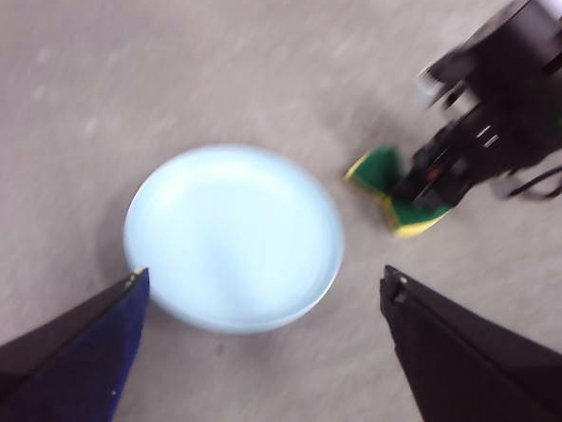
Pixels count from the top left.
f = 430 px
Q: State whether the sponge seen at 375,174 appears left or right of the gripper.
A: I'd say right.
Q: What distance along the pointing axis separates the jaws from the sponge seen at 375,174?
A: That'd be 0.337 m.
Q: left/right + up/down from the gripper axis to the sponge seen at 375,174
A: It's 0.117 m right and 0.071 m down in the gripper's frame.
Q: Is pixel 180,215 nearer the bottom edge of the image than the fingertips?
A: No.
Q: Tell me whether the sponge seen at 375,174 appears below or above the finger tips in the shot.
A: In the shot, the sponge seen at 375,174 is above the finger tips.
